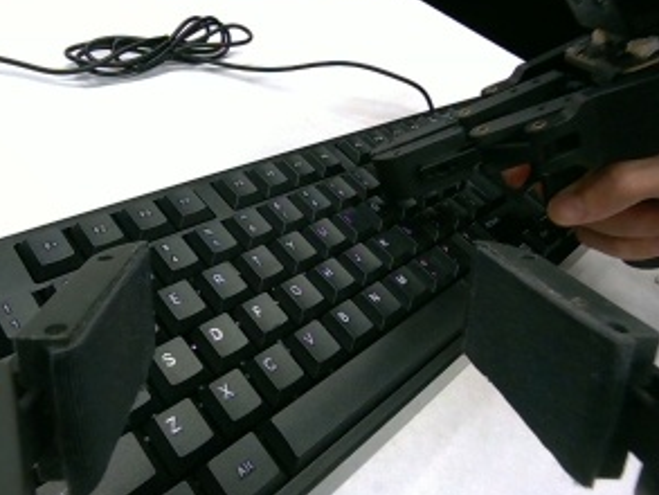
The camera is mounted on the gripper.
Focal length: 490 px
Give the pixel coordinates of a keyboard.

(280, 273)

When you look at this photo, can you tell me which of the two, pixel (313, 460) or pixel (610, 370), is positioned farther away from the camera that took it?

Pixel (313, 460) is further away.

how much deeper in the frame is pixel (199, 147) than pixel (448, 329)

It's 0.057 m farther away.

